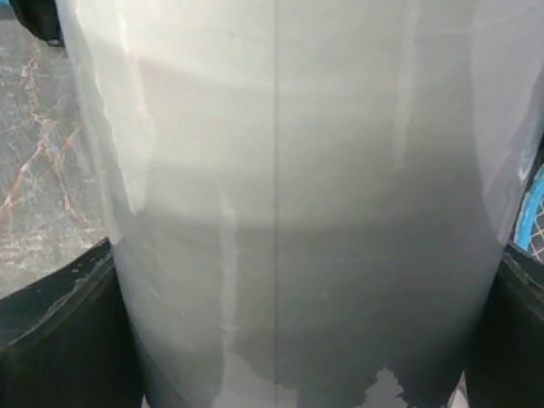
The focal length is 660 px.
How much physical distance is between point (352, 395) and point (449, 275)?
1.00 inches

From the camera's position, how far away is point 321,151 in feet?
0.212

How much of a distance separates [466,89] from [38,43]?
0.297 metres

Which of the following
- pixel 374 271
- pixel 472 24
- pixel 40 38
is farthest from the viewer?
pixel 40 38

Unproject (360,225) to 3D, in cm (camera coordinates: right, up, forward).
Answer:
(1.0, -0.2, 7.2)

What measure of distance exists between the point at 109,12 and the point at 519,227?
313mm

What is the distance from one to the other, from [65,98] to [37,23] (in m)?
0.038

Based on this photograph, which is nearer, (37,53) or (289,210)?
(289,210)

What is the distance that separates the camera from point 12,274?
332mm

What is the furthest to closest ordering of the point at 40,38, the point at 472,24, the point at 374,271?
the point at 40,38
the point at 374,271
the point at 472,24

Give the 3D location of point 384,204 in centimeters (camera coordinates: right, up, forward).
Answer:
(1.2, 0.0, 7.1)

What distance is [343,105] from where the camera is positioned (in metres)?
0.061

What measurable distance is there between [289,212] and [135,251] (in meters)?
0.029

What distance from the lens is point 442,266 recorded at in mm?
84

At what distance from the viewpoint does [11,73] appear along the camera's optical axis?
32.0cm

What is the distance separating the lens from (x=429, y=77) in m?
0.060

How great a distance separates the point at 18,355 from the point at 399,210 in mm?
46

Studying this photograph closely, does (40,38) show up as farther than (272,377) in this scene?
Yes

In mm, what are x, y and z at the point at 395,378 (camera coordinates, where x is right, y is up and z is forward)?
(19, -26, 99)

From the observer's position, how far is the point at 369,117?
62 millimetres

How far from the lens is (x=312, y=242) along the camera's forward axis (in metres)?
0.074

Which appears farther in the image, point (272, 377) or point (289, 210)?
point (272, 377)

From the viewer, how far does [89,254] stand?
0.390 ft
